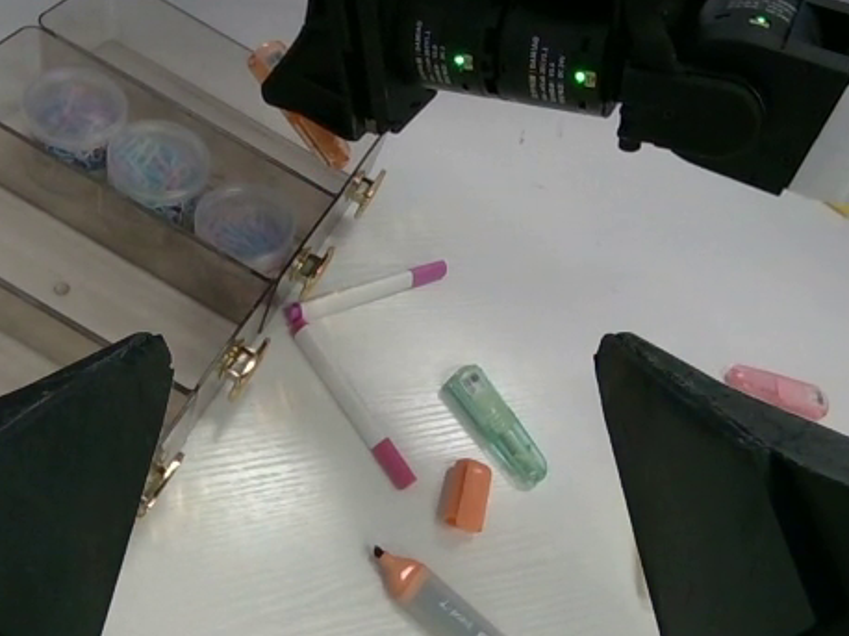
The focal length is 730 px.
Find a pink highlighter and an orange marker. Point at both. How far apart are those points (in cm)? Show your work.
Pink highlighter: pixel (801, 397), depth ≈ 56.2 cm
Orange marker: pixel (434, 605), depth ≈ 38.8 cm
Difference across the image ≈ 30.3 cm
Depth difference = 56.2 − 38.8 = 17.4 cm
Straight-line distance = √(difference across the image² + depth difference²) = √(30.3² + 17.4²) = 34.9 cm
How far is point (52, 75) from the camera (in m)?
0.44
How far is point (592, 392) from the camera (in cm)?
51.0
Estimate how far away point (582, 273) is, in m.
0.57
